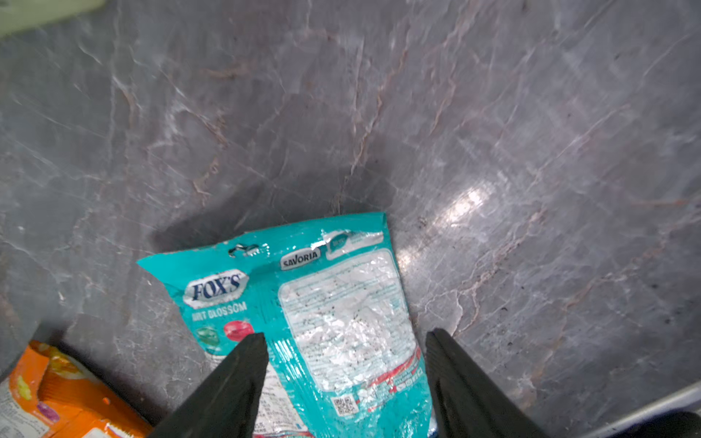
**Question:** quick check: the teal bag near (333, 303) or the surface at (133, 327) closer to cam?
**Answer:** The teal bag near (333, 303).

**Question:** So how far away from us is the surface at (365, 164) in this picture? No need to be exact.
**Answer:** 123 millimetres.

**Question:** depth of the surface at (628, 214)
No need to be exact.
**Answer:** 117 millimetres.

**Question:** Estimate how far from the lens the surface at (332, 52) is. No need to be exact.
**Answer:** 109 millimetres.

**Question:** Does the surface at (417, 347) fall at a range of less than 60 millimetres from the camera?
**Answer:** No.

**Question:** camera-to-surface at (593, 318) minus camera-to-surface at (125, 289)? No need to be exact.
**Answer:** -29 millimetres.

